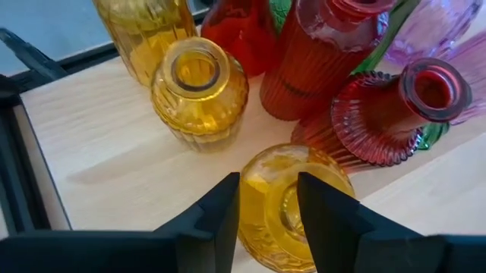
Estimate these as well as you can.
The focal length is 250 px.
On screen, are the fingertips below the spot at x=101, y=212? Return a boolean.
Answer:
False.
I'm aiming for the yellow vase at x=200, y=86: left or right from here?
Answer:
The yellow vase at x=200, y=86? left.
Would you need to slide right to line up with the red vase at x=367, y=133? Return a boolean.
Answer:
True
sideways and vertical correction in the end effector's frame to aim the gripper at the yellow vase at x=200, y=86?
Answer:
It's 3.5 cm left and 3.6 cm up in the gripper's frame.
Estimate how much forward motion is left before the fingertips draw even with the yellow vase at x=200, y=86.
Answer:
Looks like 4.0 cm.
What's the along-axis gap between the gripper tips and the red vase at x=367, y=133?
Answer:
Estimated 2.9 cm.
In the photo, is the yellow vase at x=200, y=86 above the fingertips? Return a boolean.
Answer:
True.
